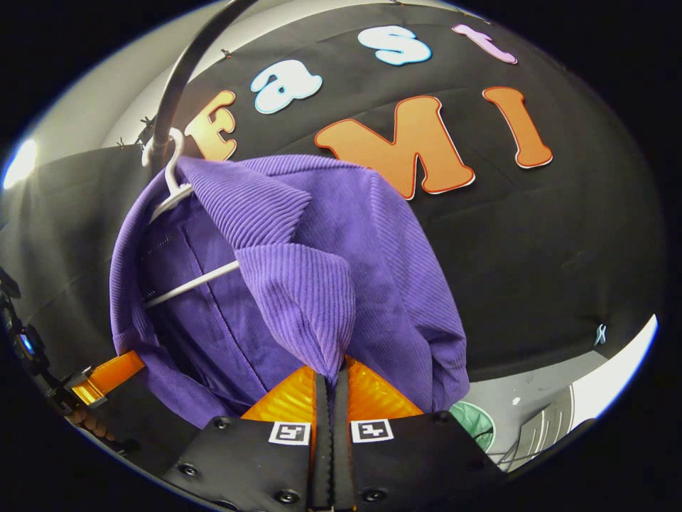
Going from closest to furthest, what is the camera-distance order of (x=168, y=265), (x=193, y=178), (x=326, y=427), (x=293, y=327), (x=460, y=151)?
(x=326, y=427), (x=293, y=327), (x=193, y=178), (x=168, y=265), (x=460, y=151)

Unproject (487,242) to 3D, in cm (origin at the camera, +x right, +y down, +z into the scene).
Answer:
(43.1, -4.6, 56.6)

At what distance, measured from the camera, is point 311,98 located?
1.658 feet

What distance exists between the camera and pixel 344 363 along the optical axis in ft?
0.389

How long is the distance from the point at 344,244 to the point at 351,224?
1.9 cm

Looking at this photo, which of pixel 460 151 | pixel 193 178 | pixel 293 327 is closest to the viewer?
pixel 293 327

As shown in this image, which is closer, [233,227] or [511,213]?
[233,227]

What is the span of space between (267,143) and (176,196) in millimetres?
552

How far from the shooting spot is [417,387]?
0.145 metres

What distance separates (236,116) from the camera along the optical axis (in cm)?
57.4

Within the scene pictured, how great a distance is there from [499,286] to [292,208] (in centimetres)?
75.1

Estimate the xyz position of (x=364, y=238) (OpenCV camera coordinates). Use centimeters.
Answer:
(1.7, -1.5, 16.9)

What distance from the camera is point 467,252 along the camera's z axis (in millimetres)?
599

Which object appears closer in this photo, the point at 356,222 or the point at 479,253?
the point at 356,222

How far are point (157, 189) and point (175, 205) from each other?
0.027 meters

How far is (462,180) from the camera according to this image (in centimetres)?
51.1

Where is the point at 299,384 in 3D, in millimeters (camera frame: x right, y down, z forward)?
(-21, 75, 99)

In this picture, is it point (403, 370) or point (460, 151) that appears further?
point (460, 151)

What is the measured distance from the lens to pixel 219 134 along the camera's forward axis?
602mm

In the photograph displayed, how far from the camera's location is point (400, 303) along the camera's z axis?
6.39 inches

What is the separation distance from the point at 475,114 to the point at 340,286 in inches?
25.99

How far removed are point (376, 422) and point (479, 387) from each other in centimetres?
125.9

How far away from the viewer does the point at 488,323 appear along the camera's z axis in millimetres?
698
